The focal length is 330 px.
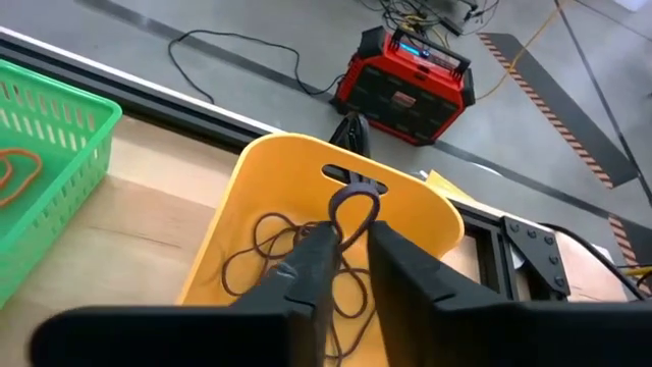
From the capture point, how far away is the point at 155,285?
0.667 ft

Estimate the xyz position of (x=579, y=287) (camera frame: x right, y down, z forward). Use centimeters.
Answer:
(23.7, 10.0, 30.4)

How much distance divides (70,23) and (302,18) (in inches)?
43.68

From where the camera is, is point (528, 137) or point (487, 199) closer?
point (487, 199)

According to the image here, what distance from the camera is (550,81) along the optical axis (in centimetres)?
259.3

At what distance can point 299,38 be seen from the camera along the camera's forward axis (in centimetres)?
179.3

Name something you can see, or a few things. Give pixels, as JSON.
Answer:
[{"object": "thin black rubber band", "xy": [352, 207]}]

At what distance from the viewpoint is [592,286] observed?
0.313 m

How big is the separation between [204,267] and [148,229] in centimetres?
8.8

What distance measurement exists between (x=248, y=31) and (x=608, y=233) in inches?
87.92

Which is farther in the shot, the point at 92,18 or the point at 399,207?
the point at 92,18

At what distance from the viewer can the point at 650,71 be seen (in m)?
3.455

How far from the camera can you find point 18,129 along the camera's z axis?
0.215 m

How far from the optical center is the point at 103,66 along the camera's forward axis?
261 mm

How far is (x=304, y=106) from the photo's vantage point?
1.527 metres

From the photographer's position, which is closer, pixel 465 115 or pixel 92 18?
pixel 92 18

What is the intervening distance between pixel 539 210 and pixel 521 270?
1701 millimetres

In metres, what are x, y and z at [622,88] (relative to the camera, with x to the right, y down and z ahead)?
(2.735, -0.838, 2.996)
